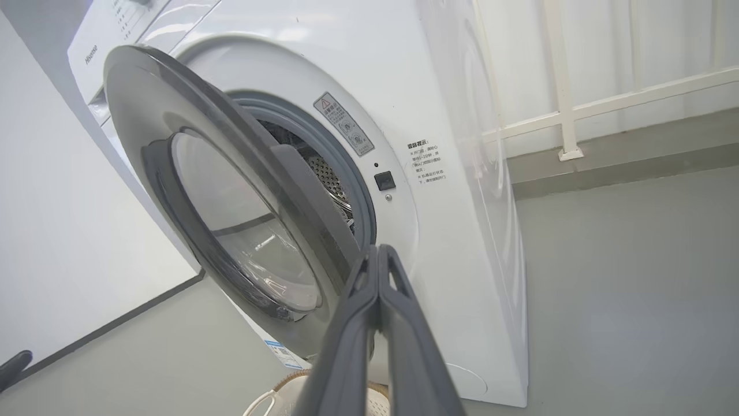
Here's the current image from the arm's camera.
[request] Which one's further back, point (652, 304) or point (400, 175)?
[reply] Point (652, 304) is the more distant one.
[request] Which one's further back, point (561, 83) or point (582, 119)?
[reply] Point (582, 119) is the more distant one.
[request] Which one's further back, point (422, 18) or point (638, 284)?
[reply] Point (638, 284) is the more distant one.
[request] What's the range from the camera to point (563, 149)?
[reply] About 879 millimeters.
